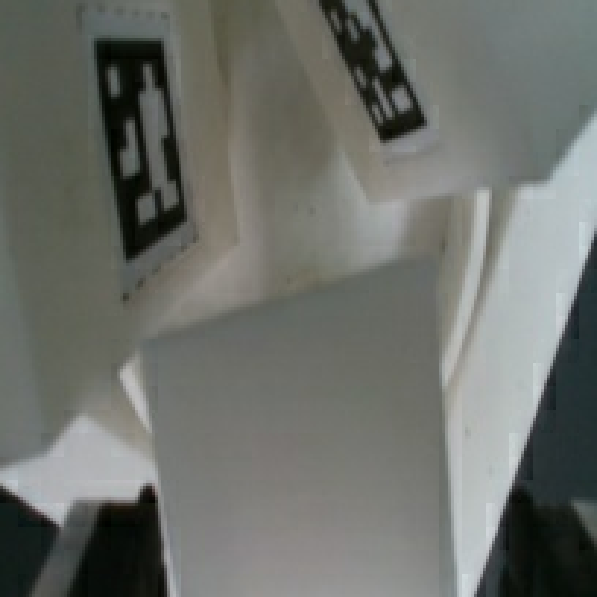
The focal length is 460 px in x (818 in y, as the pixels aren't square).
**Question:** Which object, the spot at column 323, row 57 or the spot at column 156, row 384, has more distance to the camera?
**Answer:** the spot at column 323, row 57

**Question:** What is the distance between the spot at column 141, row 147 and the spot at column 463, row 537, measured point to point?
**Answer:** approximately 9.8 centimeters

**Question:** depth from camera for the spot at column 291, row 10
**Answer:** approximately 10.8 centimeters

